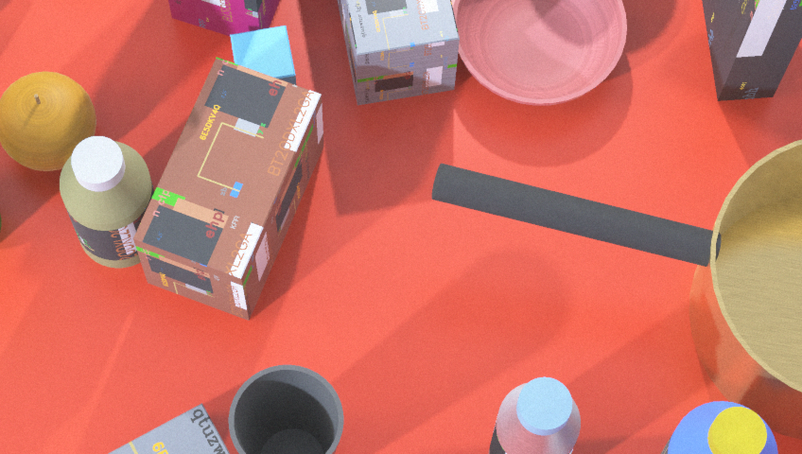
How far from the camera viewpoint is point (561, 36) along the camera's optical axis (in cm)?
127.4

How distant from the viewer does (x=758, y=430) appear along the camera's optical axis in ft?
3.399

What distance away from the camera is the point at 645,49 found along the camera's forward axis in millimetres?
1277

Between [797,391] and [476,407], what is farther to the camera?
[476,407]

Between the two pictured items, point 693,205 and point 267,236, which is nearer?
point 267,236

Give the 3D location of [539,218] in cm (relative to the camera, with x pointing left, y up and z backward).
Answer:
(-8.1, 0.5, -111.7)

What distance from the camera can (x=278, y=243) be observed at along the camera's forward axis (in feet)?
3.969

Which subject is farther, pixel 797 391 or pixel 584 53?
pixel 584 53

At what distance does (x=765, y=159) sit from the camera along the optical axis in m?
1.147

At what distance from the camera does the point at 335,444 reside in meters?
1.076

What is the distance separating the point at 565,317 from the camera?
3.971 ft

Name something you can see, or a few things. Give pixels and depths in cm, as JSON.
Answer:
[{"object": "bottle", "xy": [106, 199], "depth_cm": 113.1}, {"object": "box", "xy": [231, 188], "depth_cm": 114.7}]

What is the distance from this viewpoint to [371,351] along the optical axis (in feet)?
3.938

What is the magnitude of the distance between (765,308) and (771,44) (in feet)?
0.546

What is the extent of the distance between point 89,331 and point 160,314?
1.79 inches

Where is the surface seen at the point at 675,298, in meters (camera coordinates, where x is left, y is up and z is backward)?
(-0.175, -0.045, -1.216)

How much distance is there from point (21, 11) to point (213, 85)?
185 millimetres

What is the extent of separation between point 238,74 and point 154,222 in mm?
108
